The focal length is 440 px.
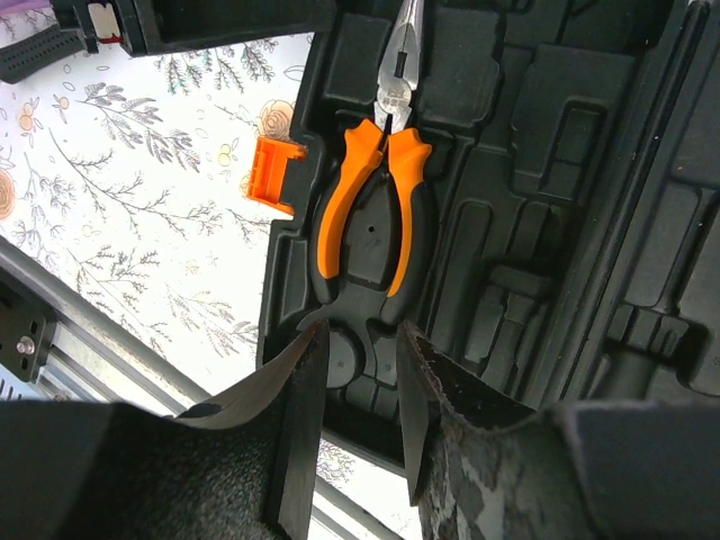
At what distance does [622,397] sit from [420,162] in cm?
13.7

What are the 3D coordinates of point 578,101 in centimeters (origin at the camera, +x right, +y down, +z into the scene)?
(8.7, -7.0, 17.7)

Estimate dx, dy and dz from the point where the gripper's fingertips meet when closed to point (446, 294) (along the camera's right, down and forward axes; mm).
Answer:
(41, -9, 68)

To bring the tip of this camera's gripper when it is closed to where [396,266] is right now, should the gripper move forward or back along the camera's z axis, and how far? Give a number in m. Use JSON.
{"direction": "forward", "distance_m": 0.074}

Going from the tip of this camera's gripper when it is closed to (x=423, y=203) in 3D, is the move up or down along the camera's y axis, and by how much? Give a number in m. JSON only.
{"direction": "up", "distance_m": 0.052}

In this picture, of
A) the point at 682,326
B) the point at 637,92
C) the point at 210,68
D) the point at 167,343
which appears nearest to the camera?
the point at 637,92

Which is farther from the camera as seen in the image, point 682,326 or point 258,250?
point 258,250

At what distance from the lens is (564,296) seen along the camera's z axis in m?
0.184

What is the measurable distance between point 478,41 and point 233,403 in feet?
0.585

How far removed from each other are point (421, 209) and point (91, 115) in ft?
0.809

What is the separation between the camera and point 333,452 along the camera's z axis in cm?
27.2

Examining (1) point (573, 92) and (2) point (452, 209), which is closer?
(1) point (573, 92)

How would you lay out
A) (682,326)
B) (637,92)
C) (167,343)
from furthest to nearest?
(167,343)
(682,326)
(637,92)

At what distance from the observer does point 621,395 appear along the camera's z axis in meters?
0.190

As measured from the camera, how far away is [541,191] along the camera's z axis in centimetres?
19.1

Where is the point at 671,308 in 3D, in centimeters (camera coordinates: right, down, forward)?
(12.7, 1.4, 18.0)

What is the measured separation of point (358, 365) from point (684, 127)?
0.177 metres

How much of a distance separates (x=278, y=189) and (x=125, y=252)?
13.6cm

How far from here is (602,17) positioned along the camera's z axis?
188 millimetres

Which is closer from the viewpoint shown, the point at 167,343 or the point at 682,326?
the point at 682,326

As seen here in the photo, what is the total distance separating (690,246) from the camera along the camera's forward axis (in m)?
0.174

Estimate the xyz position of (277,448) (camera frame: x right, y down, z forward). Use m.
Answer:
(-0.013, 0.026, 0.067)

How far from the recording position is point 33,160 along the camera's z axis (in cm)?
32.3

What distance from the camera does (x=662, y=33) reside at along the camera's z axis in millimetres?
160

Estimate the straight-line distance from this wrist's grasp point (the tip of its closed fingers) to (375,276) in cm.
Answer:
7.7

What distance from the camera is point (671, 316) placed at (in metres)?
0.182

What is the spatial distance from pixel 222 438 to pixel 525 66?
0.206 meters
